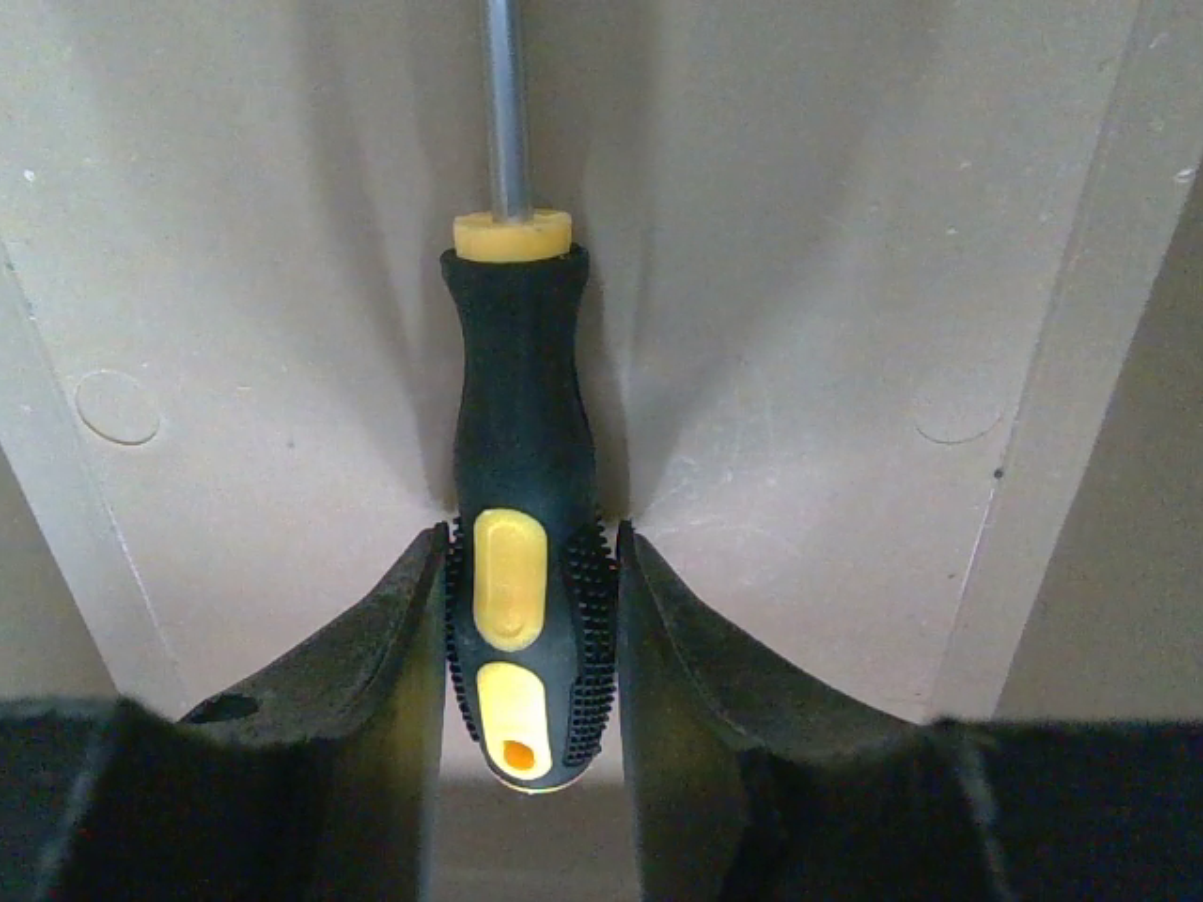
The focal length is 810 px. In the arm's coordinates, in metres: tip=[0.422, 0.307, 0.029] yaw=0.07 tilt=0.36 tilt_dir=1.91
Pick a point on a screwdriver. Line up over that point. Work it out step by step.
Screwdriver: at (529, 577)
Going straight down, the gripper lands at: (540, 516)
Error right in the image ≈ 0.002 m
Error up in the image ≈ 0.016 m (as if seen from straight overhead; perspective puts the point's pixel below the landing spot)
Image right, in the arm's axes = (cos(yaw), sin(yaw)) = (cos(0.07), sin(0.07)) = (0.998, 0.070)
Image up, in the arm's axes = (-sin(yaw), cos(yaw)) = (-0.070, 0.998)
Move = error right * image right + error up * image up = 0.002 * (0.998, 0.070) + 0.016 * (-0.070, 0.998) = (0.001, 0.016) m
New position = tip + move = (0.422, 0.307) + (0.001, 0.016) = (0.423, 0.323) m
Length of the move = sqrt(0.001^2 + 0.016^2) = 0.016 m
Lined up to begin with (within 0.02 m)? 0.016 < 0.02, so yes
